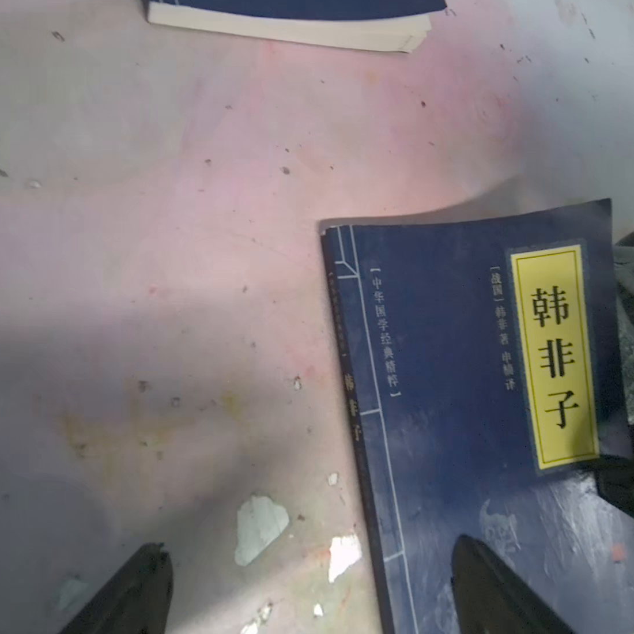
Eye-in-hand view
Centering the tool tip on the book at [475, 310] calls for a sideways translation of 6.8 cm right.
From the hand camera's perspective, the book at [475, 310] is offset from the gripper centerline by 2.0 cm up.
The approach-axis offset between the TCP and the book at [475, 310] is 8.4 cm.
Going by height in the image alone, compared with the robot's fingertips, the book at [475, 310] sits higher.
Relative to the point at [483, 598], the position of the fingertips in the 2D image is higher.
